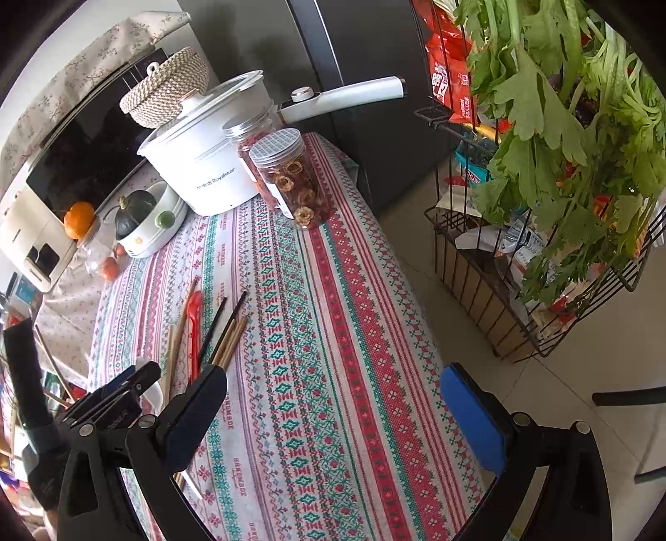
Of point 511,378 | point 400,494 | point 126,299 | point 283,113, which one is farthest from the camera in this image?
point 511,378

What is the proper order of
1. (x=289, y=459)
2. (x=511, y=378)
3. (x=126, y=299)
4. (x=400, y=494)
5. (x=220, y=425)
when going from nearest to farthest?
(x=400, y=494)
(x=289, y=459)
(x=220, y=425)
(x=126, y=299)
(x=511, y=378)

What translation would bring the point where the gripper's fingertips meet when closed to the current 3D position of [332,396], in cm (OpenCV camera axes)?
(-0.3, 5.3, 7.9)

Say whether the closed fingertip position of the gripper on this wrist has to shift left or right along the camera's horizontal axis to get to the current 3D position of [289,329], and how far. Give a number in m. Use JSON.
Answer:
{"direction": "left", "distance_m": 0.047}

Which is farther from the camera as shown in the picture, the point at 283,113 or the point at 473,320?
the point at 473,320

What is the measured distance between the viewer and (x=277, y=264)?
0.987 ft

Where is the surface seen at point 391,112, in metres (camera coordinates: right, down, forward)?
(0.127, -0.405, 0.463)

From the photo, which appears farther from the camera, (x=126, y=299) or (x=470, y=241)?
(x=126, y=299)

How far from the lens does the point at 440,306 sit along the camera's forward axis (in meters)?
0.528

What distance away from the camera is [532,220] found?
19.6 cm

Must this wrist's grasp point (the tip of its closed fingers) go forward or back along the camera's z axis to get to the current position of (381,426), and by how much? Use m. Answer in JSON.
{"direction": "forward", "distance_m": 0.051}

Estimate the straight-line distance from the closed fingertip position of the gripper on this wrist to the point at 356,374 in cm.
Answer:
9.0

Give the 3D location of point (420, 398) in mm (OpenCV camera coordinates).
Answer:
(68, 83, 184)

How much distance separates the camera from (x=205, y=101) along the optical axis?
0.865 ft

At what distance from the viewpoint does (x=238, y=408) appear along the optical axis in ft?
0.737

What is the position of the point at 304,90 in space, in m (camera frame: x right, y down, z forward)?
(-0.046, -0.304, 0.295)

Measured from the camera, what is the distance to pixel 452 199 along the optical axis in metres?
0.326

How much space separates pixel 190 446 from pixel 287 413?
15.1 centimetres

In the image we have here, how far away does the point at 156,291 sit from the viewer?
0.347 metres

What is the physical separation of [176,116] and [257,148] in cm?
24.2

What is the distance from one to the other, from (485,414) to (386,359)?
14.0cm

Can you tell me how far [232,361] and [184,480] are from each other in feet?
0.527

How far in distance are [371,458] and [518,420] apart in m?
0.144

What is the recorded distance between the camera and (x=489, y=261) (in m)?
0.321

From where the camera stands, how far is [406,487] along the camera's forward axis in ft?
0.489

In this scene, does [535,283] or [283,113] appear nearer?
[535,283]

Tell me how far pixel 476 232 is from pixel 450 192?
79 millimetres
